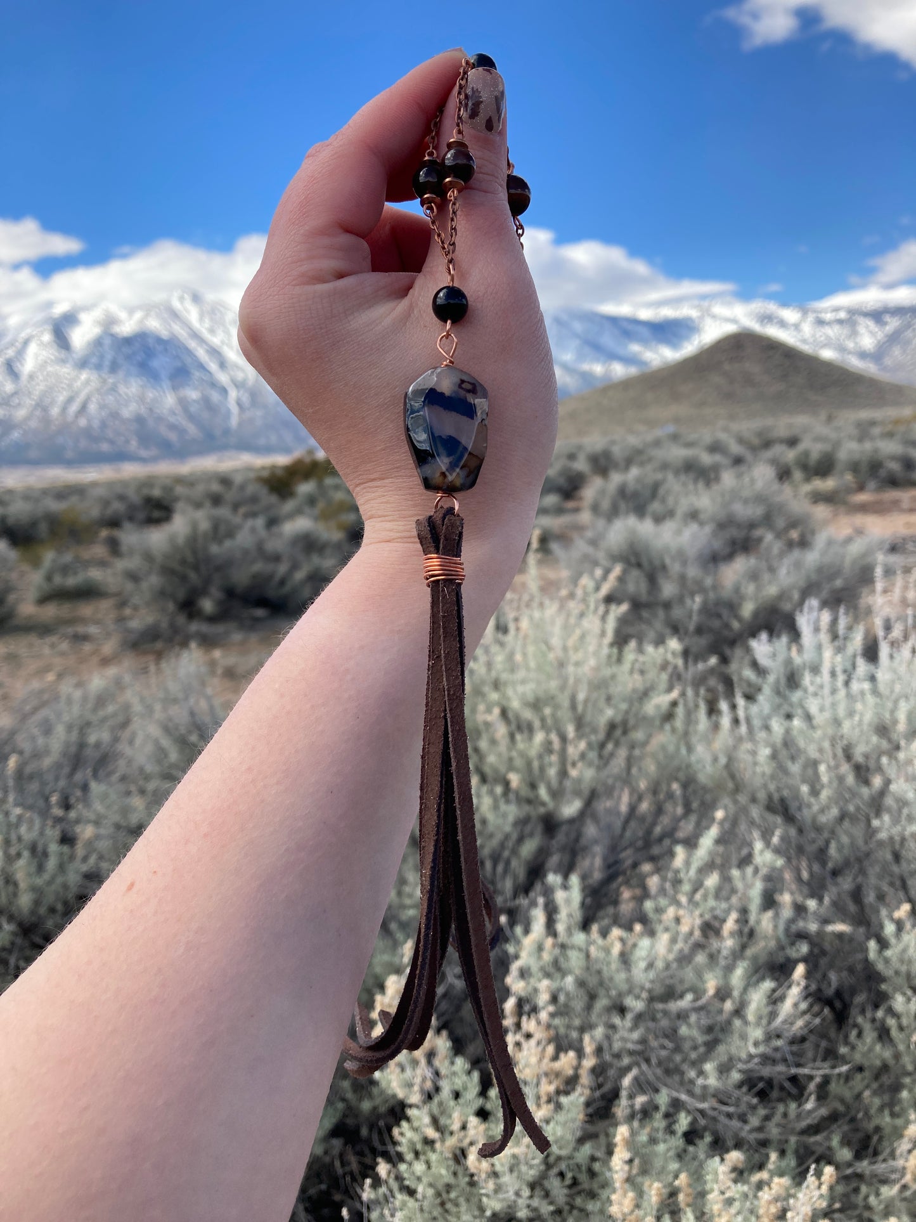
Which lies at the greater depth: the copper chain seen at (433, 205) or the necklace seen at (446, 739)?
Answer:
the copper chain
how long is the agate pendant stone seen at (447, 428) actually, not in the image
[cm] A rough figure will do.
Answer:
about 3 centimeters
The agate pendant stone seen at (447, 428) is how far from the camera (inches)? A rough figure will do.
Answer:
about 8 inches
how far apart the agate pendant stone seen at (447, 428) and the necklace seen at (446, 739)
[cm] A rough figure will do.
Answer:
about 7 centimeters
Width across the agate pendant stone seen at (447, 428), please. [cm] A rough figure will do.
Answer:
about 2 centimeters
